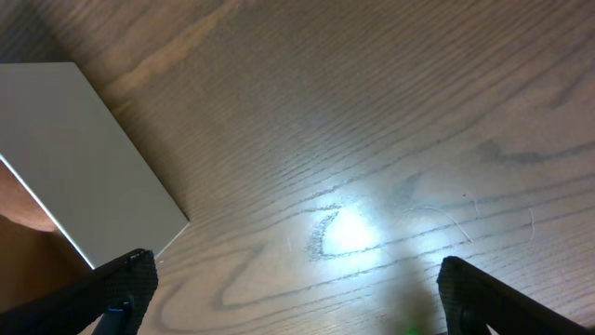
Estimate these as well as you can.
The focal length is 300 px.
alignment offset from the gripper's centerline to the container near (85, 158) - 0.17 meters to the left; 0.02 meters down
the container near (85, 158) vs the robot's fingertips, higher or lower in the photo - higher
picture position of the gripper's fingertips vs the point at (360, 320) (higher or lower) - higher
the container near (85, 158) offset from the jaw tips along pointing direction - 0.14 meters
